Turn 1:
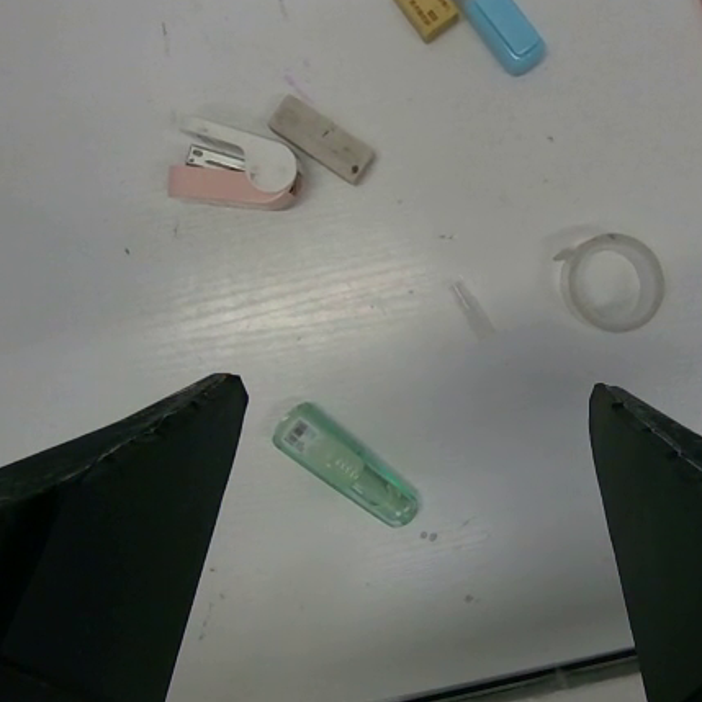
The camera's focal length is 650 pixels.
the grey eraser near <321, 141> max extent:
0.06 m
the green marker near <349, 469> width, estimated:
0.03 m
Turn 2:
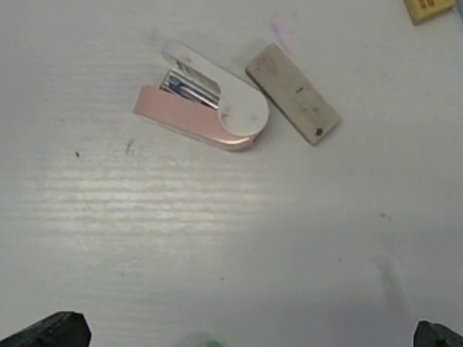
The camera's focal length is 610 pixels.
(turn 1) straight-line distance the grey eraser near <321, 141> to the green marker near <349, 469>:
0.17 m
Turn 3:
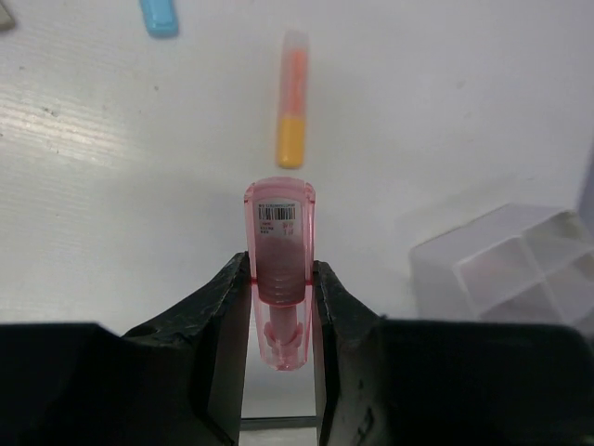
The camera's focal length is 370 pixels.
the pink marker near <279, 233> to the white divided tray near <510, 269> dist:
0.36 m
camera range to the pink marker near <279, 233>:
0.14 m
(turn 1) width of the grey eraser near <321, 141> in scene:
0.02 m
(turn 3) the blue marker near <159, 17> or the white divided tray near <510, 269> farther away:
the white divided tray
